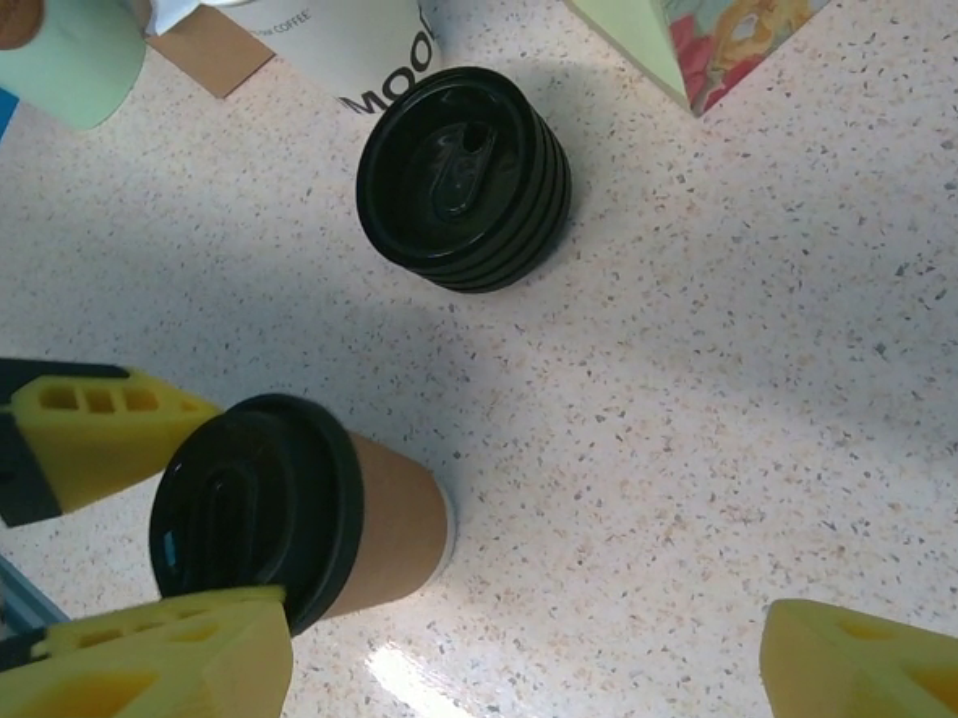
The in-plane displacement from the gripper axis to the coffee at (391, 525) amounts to 2 in to the left and 3 in down.
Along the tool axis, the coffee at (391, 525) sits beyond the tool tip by 5 in.
